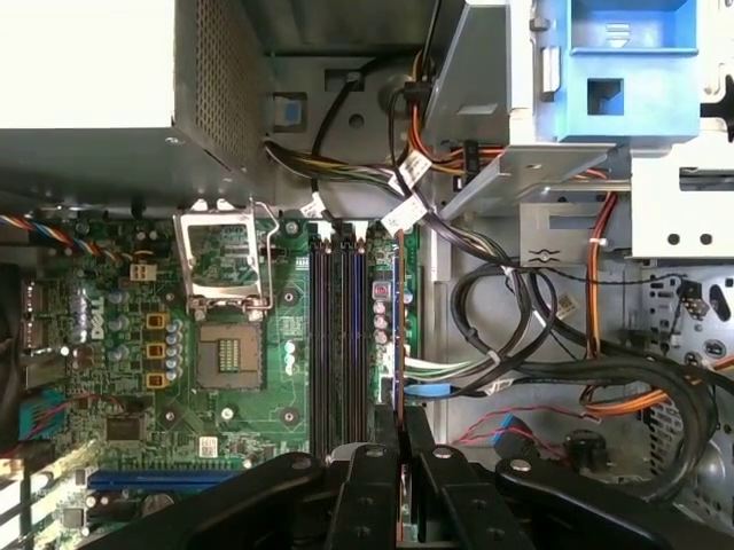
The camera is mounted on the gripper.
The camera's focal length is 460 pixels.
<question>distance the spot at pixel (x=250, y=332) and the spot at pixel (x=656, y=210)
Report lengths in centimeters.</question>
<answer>22 cm</answer>
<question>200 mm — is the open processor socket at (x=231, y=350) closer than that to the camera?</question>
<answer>no</answer>
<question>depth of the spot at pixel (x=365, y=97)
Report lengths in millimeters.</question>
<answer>294 mm</answer>
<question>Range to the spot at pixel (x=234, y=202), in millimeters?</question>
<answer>260 mm</answer>
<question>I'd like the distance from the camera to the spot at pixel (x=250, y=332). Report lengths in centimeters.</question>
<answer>28 cm</answer>
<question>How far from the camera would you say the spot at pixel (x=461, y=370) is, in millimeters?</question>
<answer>230 mm</answer>
